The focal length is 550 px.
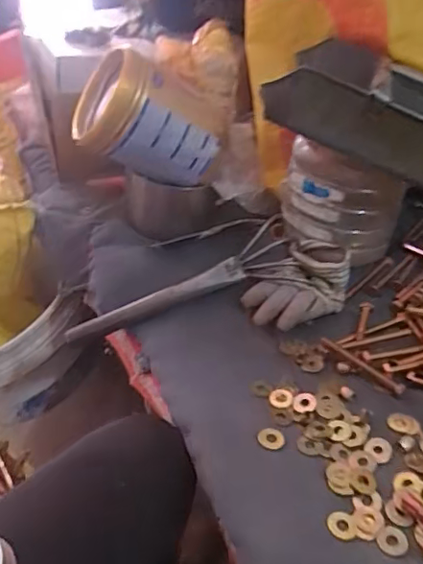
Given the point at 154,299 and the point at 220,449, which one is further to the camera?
the point at 154,299

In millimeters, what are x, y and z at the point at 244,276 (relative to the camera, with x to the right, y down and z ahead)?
(42, -6, 663)

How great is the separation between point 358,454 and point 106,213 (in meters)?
0.534

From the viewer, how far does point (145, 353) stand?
0.634m

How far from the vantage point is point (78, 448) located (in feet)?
1.772

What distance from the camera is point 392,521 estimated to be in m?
0.442

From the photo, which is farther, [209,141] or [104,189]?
[104,189]

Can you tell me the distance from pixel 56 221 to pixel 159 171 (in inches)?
8.33

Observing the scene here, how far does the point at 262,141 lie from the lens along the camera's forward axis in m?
0.859

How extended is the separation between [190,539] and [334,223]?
551 mm

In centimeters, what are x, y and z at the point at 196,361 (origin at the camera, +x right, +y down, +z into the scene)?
(-1.5, 8.9, 62.0)

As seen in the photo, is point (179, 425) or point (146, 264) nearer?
point (179, 425)

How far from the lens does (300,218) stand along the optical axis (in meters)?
0.720

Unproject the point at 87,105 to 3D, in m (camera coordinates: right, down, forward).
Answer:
(-0.162, -0.236, 0.763)

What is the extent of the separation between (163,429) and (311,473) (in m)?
0.151

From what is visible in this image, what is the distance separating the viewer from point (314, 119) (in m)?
0.626

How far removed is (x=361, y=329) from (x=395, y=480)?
207 millimetres

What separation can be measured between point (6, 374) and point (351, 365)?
0.487 meters

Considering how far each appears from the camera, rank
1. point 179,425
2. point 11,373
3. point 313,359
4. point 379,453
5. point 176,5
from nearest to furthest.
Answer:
point 379,453 → point 179,425 → point 313,359 → point 11,373 → point 176,5

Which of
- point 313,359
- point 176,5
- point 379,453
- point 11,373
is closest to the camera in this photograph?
point 379,453

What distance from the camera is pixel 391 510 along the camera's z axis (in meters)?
0.449

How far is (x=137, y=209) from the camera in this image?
83.8 centimetres

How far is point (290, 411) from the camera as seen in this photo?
1.780ft
